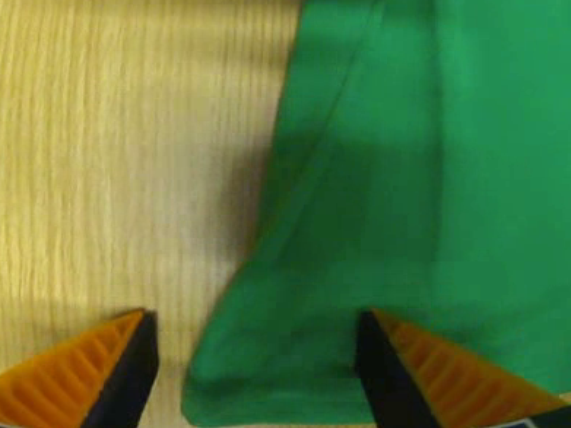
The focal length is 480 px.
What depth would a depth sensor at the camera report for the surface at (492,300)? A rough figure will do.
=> Maybe 164 mm.
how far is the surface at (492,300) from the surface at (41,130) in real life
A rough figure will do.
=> Best guess: 182 mm.
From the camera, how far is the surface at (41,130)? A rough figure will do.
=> Maybe 152 mm.
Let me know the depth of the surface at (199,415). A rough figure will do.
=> Looks like 161 mm.
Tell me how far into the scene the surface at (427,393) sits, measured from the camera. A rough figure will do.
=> 106 mm or so.
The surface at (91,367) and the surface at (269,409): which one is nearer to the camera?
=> The surface at (91,367) is closer to the camera.
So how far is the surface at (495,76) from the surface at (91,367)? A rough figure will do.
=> It comes to 178 mm.
